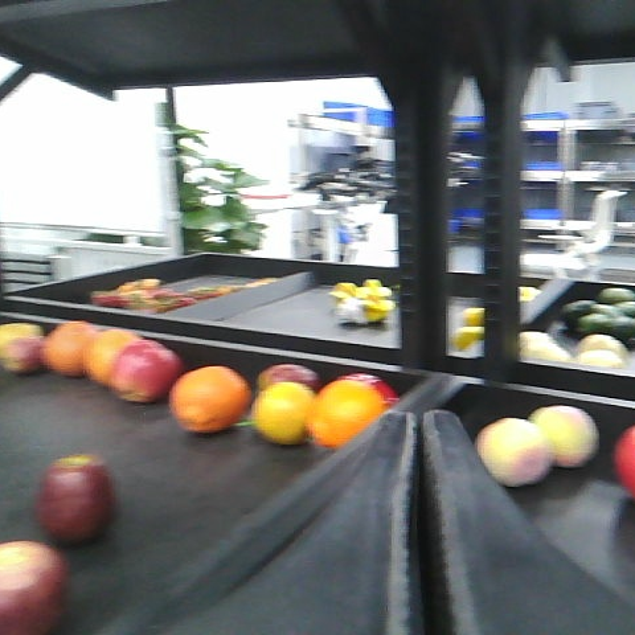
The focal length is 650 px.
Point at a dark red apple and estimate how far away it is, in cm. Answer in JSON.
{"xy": [146, 369], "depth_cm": 99.9}
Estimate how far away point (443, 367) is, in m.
1.012
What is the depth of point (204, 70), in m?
1.529
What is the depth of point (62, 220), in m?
2.217
